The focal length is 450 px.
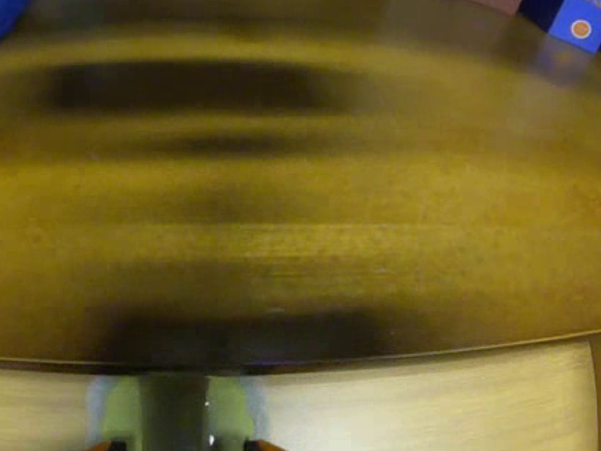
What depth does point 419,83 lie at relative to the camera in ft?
0.445

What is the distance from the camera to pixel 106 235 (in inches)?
3.37

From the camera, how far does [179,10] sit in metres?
0.141

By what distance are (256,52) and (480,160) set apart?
7.4 cm

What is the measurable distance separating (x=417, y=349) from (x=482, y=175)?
0.059 metres

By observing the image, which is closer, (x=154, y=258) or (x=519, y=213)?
(x=154, y=258)

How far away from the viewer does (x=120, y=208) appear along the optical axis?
9.0 centimetres

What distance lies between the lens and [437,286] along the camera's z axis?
0.309ft

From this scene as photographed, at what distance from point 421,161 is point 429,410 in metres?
0.144

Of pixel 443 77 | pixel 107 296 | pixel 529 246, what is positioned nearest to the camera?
pixel 107 296

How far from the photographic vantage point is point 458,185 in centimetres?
11.2

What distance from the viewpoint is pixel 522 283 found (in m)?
0.099

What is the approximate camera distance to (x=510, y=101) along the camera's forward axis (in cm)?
14.3

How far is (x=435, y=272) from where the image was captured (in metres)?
0.096

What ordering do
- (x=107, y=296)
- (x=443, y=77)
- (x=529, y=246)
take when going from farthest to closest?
(x=443, y=77), (x=529, y=246), (x=107, y=296)

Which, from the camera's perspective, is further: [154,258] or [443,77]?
[443,77]

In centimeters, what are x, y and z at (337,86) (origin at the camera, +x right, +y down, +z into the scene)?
(1.3, -4.6, 12.6)

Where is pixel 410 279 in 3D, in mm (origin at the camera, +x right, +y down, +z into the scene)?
(24, 12, 94)

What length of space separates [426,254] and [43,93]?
11.0 cm

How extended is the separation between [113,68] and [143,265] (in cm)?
7.4

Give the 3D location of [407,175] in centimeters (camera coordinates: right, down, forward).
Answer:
(2.7, -1.4, 11.0)

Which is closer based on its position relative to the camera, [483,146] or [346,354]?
[346,354]

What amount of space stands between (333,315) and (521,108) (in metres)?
0.114
